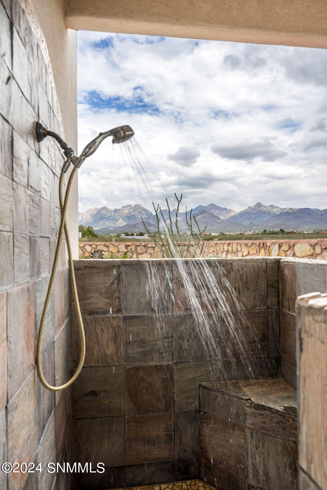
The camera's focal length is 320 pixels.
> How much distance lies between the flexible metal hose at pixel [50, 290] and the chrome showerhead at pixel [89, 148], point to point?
0.52 m
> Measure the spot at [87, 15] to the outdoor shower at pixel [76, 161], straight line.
1.03 m
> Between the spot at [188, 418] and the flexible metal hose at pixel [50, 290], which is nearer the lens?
The flexible metal hose at pixel [50, 290]
